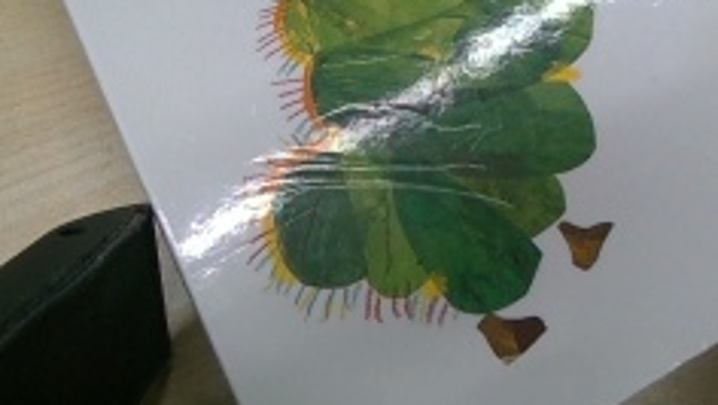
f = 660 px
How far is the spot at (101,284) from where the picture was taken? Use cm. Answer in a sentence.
Relative to the camera, the spot at (101,284) sits at a depth of 7.4cm.
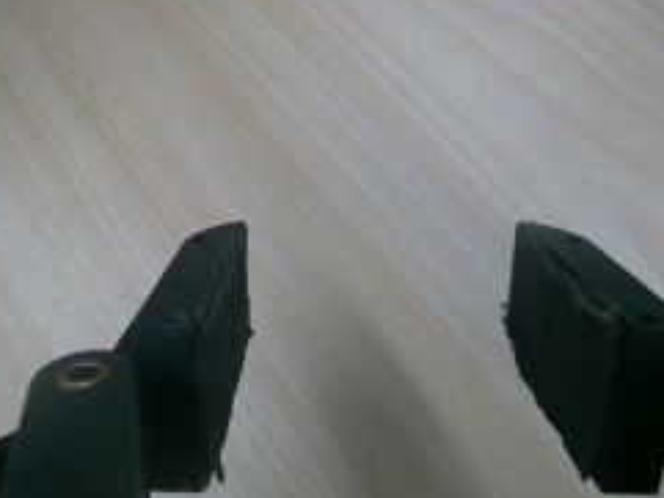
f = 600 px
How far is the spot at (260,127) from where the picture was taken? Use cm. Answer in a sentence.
Relative to the camera, the spot at (260,127) sits at a depth of 16.8cm.
